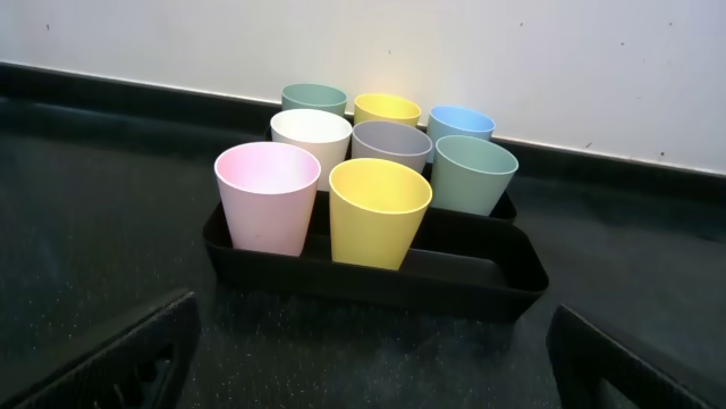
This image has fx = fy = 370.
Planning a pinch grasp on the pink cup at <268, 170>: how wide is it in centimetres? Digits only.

6.4

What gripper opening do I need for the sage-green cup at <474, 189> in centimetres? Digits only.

6.6

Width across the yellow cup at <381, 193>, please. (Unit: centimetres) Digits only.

6.4

